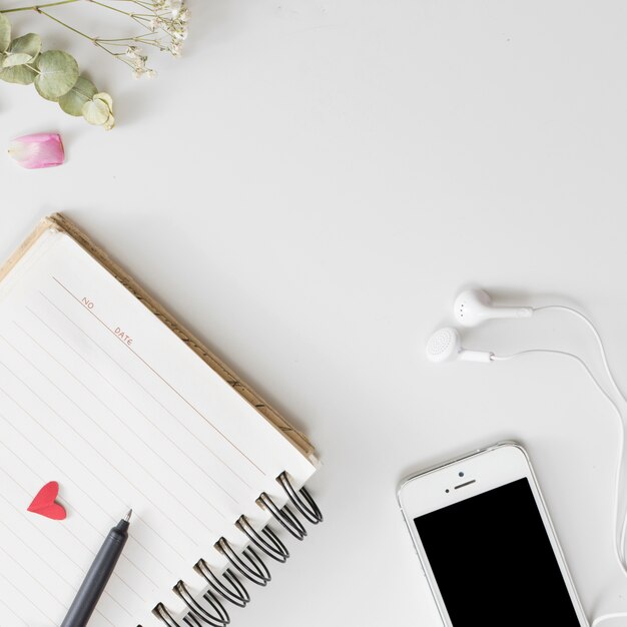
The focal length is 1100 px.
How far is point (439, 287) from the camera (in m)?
0.489
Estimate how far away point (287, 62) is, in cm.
47.9
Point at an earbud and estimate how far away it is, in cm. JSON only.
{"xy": [484, 308], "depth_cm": 47.8}
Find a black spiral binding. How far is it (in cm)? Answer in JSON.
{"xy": [244, 561], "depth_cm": 49.5}
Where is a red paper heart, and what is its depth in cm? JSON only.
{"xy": [48, 503], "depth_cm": 47.7}
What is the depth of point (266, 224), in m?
0.483
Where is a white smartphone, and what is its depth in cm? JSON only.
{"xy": [490, 542], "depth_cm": 49.6}
